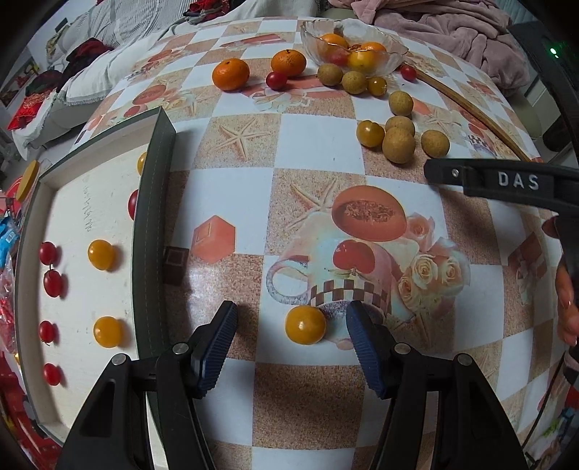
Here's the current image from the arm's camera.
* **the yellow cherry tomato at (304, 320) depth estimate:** 0.11 m
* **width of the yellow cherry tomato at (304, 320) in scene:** 0.02 m
